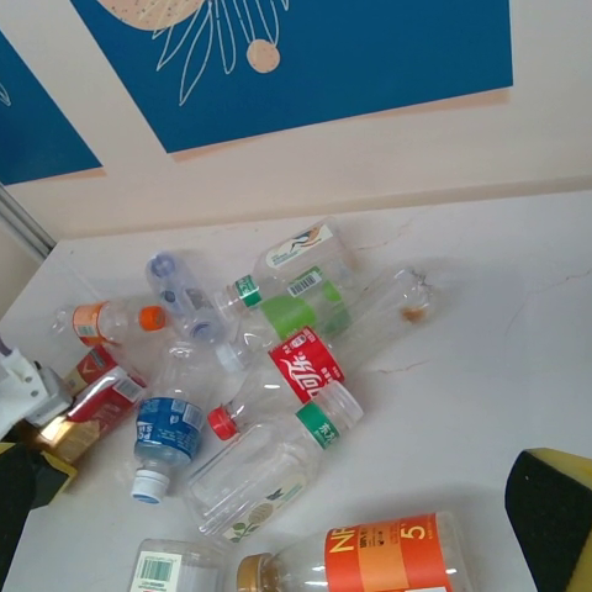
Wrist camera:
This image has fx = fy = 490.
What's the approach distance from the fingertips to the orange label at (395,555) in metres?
0.127 metres
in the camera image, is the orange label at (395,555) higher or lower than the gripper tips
lower
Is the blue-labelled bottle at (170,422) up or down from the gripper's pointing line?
down
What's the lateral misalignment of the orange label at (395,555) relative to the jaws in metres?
right by 0.080 metres
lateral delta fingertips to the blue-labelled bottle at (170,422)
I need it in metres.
left by 0.089 metres
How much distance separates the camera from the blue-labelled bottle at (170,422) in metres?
0.448 metres
